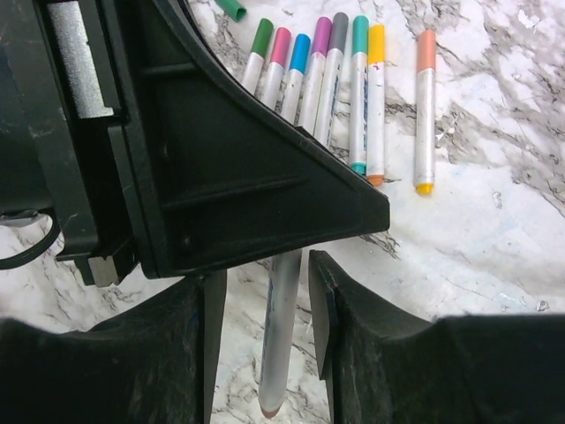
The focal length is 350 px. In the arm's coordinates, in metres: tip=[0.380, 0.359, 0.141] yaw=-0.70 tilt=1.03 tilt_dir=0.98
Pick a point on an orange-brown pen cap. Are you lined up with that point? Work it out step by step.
Orange-brown pen cap: pixel (426, 40)
Spot straight below the gripper: (268, 256)
Offset right in the picture ~ 0.100 m
Offset up in the picture ~ 0.160 m
Picture right, in the arm's axes = (cos(yaw), sin(yaw)) = (cos(-0.70), sin(-0.70)) = (0.765, -0.644)
Picture up, in the arm's axes = (-sin(yaw), cos(yaw)) = (0.644, 0.765)
Move = offset right * picture right + offset up * picture up = 0.100 * (0.765, -0.644) + 0.160 * (0.644, 0.765) = (0.180, 0.058) m
New position = tip + move = (0.380, 0.359) + (0.180, 0.058) = (0.560, 0.417) m
Length of the move = sqrt(0.180**2 + 0.058**2) = 0.189 m
Lined up (within 0.02 m)? 0.189 >= 0.02, so no
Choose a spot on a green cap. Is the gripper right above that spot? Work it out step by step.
Green cap: pixel (263, 33)
Spot straight below the gripper: (268, 256)
Offset right in the picture ~ -0.025 m
Offset up in the picture ~ 0.179 m
Picture right, in the arm's axes = (cos(yaw), sin(yaw)) = (cos(-0.70), sin(-0.70)) = (0.765, -0.644)
Picture up, in the arm's axes = (-sin(yaw), cos(yaw)) = (0.644, 0.765)
Move = offset right * picture right + offset up * picture up = -0.025 * (0.765, -0.644) + 0.179 * (0.644, 0.765) = (0.096, 0.153) m
New position = tip + move = (0.380, 0.359) + (0.096, 0.153) = (0.476, 0.512) m
Length of the move = sqrt(0.096**2 + 0.153**2) = 0.181 m
Lined up (within 0.02 m)? 0.181 >= 0.02, so no
